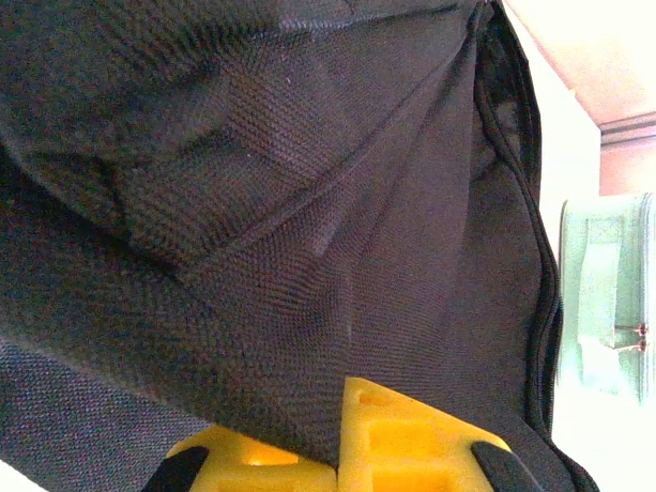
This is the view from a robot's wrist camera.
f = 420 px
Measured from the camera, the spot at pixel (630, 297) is 42.6 cm away.
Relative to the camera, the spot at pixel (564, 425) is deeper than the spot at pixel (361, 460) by 41.7 cm.
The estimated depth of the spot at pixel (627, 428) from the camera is 44.3 cm.
